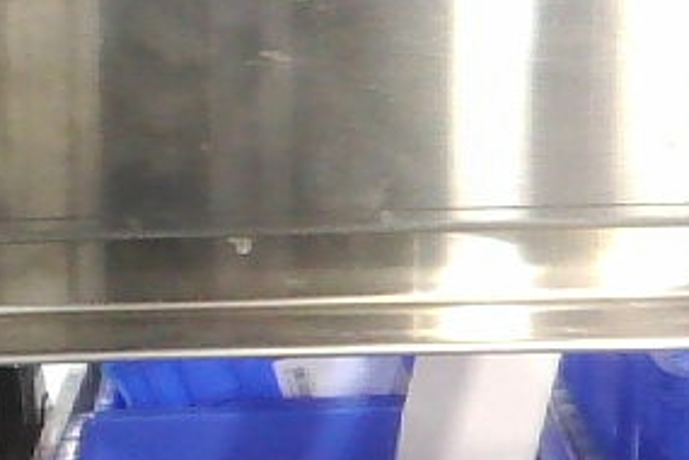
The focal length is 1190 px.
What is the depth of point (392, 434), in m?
0.882
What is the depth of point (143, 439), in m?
0.889
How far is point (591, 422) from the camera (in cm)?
121.9
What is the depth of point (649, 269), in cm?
31.0
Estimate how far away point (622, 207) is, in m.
0.273
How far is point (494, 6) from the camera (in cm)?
26.1
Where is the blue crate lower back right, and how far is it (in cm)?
(663, 407), 99.4 cm
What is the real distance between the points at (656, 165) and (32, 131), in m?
0.142
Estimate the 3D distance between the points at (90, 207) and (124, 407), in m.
0.676
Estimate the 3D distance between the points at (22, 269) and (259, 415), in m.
0.605
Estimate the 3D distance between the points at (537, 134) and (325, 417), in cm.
64.5
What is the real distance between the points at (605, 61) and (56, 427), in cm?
103.2
